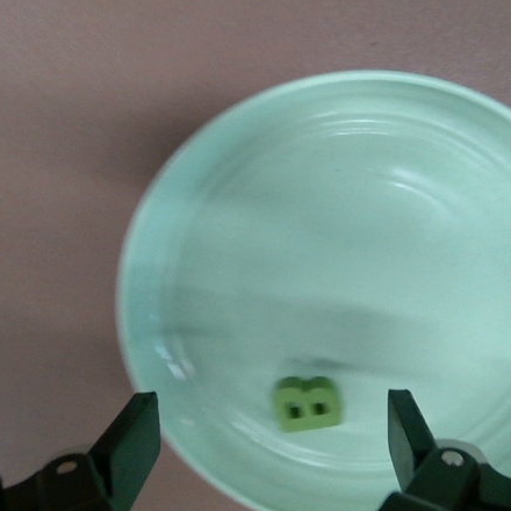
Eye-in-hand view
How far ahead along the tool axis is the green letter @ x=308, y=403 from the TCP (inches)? About 1.5 in
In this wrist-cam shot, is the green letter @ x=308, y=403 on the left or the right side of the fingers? Right
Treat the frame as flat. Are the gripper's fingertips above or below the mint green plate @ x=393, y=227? Below
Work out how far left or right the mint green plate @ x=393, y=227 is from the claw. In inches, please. 1.9 in to the right
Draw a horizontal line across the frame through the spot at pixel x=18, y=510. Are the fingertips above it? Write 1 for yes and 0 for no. 1
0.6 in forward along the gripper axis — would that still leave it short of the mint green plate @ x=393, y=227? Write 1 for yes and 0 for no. 1
